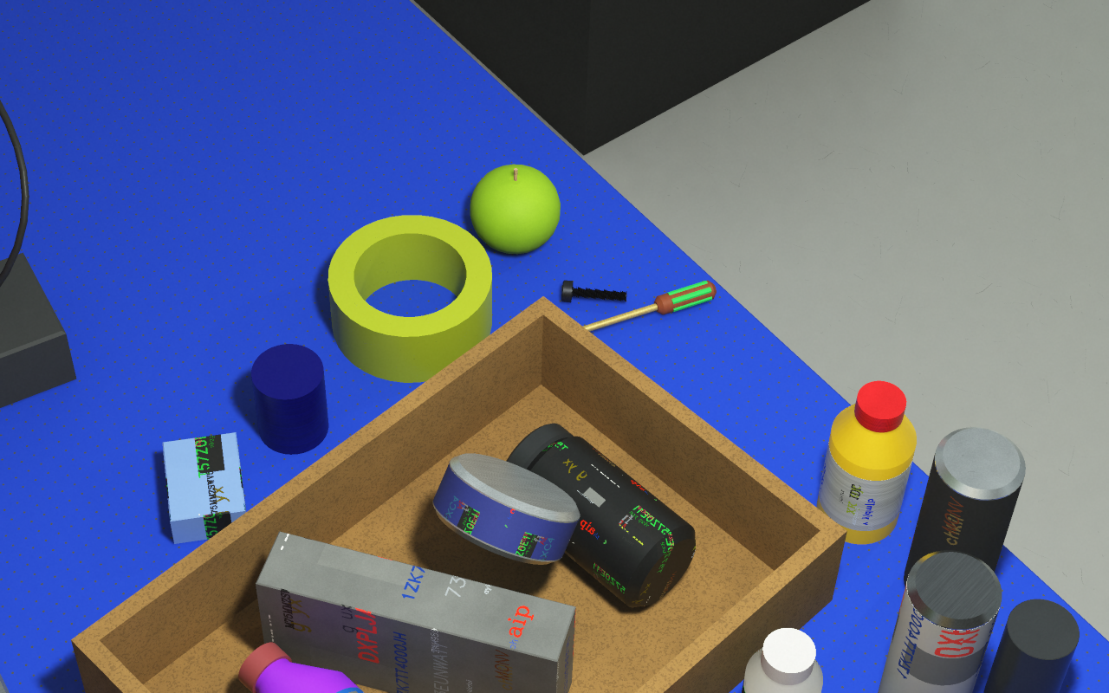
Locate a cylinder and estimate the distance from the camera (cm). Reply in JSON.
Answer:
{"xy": [290, 398], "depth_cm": 138.6}

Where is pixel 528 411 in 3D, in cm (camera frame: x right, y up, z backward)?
(-1.8, -4.4, -145.3)

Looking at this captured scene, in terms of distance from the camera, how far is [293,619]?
127.9 cm

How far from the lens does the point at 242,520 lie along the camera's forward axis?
130.4 centimetres

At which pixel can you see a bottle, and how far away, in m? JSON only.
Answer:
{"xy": [868, 463], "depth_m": 1.332}

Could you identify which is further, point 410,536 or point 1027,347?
point 1027,347

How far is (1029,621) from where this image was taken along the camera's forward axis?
1265 mm

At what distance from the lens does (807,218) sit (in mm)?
2684

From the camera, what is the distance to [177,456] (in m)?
1.394

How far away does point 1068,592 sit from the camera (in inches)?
92.01

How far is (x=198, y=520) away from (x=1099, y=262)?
5.156 feet

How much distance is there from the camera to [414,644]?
4.136ft

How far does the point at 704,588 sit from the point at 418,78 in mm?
505

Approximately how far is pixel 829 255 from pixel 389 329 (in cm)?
129.0

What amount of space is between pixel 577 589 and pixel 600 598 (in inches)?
0.62

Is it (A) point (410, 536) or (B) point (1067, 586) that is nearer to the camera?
(A) point (410, 536)

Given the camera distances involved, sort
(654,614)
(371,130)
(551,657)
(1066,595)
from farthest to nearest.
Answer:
(1066,595) > (371,130) > (654,614) > (551,657)

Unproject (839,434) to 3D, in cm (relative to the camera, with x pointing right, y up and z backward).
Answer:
(17.6, -5.4, -134.1)

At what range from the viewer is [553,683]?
124.9cm
